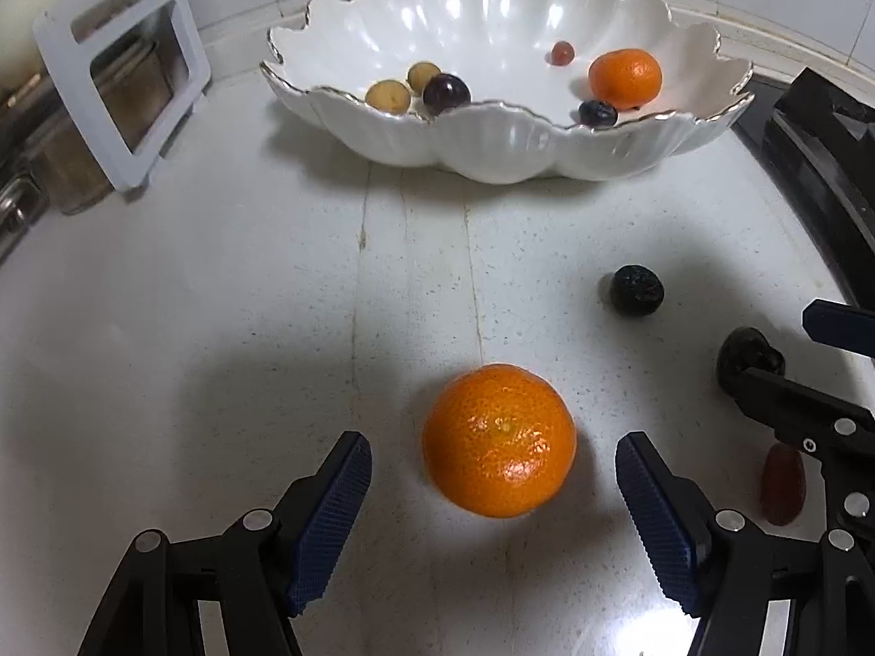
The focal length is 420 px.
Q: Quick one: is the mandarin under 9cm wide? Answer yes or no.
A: yes
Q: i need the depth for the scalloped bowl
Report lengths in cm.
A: ~14.2cm
